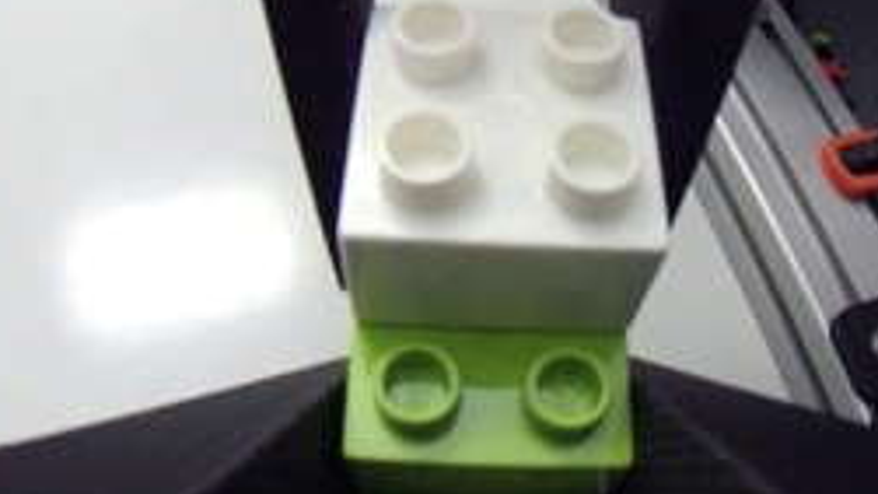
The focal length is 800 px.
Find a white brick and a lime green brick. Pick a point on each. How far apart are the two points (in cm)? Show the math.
White brick: at (501, 222), depth ≈ 7.3 cm
Lime green brick: at (487, 411), depth ≈ 8.5 cm
Offset in the image plane ≈ 2.2 cm
Depth offset = 8.5 − 7.3 = 1.2 cm
Straight-line distance = √(offset in the image plane² + depth offset²) = √(2.2² + 1.2²) = 2.5 cm
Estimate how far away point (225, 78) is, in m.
0.353
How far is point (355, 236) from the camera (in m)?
0.071
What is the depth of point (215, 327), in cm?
28.3
